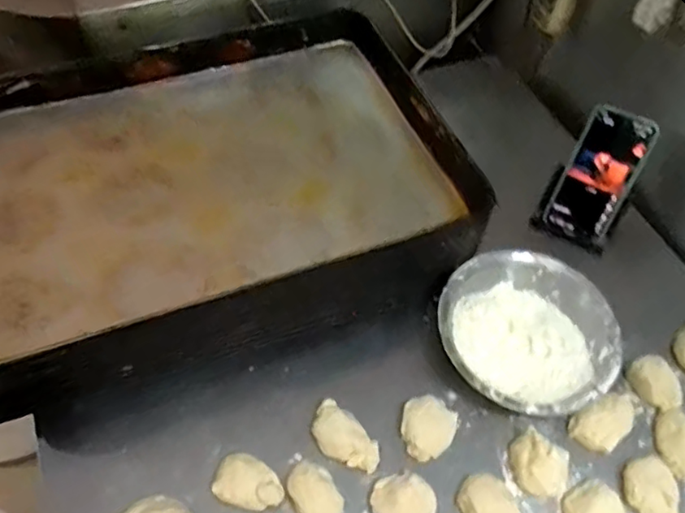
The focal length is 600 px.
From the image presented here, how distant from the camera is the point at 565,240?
0.791 meters

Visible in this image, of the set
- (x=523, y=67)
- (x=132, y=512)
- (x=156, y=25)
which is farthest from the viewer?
(x=523, y=67)

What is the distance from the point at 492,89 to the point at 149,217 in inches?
22.76

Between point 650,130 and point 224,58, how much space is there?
54.9 cm

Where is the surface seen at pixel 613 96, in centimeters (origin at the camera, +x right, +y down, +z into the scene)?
(38.7, -23.0, 85.6)

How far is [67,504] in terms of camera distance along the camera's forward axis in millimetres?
576

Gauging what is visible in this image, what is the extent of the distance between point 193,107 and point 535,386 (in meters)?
0.562

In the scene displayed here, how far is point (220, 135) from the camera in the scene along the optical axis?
0.793 meters

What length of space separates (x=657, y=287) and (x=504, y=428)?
0.334 metres

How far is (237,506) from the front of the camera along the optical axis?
56.7 cm

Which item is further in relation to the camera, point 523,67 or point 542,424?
point 523,67

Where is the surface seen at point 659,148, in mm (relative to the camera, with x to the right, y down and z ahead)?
(433, -147, 818)

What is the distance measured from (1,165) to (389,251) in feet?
1.574

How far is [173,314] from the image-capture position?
1.853 ft

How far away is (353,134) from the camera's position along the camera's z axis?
30.89 inches

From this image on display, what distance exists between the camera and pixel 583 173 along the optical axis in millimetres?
744

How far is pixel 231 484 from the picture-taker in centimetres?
56.7

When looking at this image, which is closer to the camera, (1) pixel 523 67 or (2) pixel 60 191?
(2) pixel 60 191

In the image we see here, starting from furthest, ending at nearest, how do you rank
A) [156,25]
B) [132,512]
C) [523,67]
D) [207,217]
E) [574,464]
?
1. [523,67]
2. [156,25]
3. [207,217]
4. [574,464]
5. [132,512]

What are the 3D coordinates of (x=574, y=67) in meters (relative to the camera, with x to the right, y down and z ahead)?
(0.343, -0.280, 0.886)

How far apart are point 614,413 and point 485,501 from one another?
0.574 feet

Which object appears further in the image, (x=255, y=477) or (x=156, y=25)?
(x=156, y=25)

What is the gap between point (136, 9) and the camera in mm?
752
